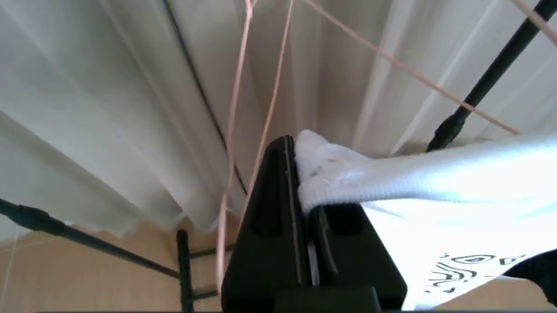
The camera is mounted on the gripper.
### the camera and pixel 190,115 less than 100 cm apart? Return a boolean.
True

### the camera and pixel 213,41 less than 80 cm apart? Return a boolean.
True

### the camera and pixel 228,47 less than 89 cm apart? Return a boolean.
True

### the camera and pixel 92,253 less than 200 cm apart? Return a boolean.
True

